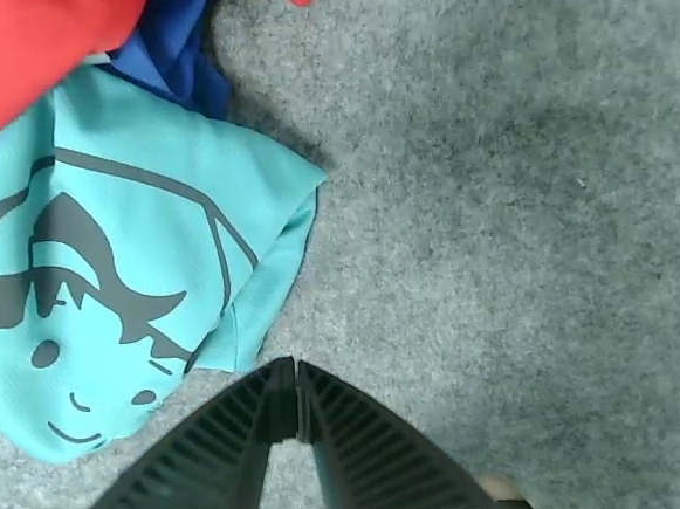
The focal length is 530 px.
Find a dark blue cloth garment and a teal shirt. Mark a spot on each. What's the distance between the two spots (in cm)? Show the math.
Dark blue cloth garment: pixel (160, 57), depth ≈ 18.6 cm
Teal shirt: pixel (132, 228), depth ≈ 17.5 cm
Gap in the image plane ≈ 6.1 cm
Depth gap = 18.6 - 17.5 = 1.1 cm
Distance = √(gap in the image plane² + depth gap²) = √(6.1² + 1.1²) = 6.2 cm
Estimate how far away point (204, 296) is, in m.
0.19
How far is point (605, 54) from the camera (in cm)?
20.6
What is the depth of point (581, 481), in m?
0.24
